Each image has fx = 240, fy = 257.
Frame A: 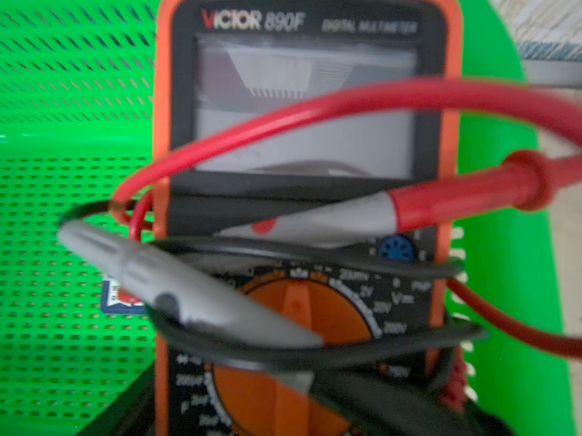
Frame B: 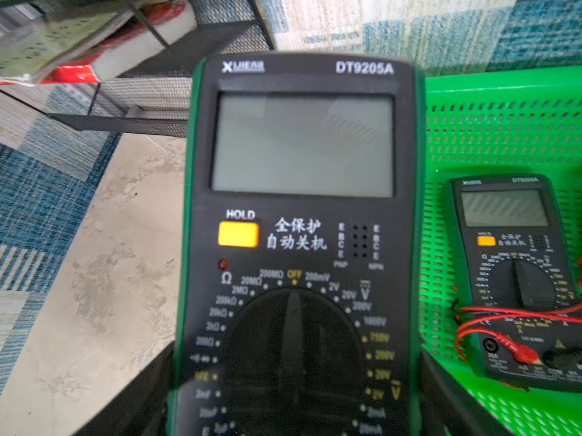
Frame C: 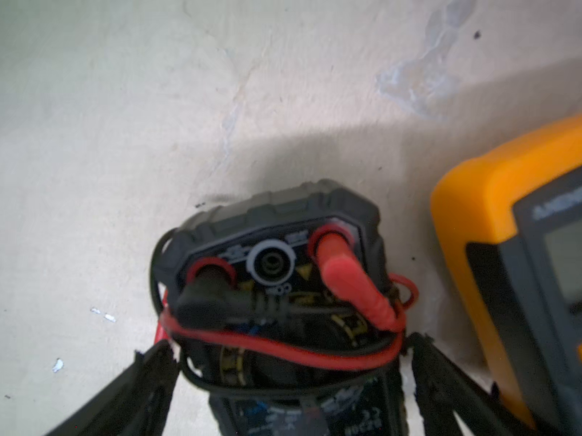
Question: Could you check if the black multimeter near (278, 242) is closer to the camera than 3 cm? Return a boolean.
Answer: false

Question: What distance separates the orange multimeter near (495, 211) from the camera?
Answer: 6.3 cm

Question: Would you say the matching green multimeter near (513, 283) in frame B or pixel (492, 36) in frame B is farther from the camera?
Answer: pixel (492, 36) in frame B

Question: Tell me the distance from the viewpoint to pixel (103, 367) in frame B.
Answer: 34.4 cm

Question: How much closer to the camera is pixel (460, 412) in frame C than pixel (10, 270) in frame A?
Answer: 10.8 cm

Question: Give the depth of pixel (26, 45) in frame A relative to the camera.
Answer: 12.5 cm

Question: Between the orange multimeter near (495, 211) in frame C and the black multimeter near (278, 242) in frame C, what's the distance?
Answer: 5.7 cm

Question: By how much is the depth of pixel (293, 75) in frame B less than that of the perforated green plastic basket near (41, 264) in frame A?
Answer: 9.5 cm

